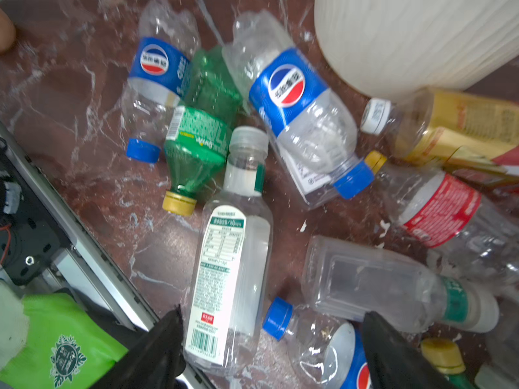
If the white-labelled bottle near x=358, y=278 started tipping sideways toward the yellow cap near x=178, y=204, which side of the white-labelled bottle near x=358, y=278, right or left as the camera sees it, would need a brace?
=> Left.
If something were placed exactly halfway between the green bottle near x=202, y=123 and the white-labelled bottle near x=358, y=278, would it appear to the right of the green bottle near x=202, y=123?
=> Yes.
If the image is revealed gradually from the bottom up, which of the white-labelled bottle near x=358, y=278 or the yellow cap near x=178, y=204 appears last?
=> The yellow cap.
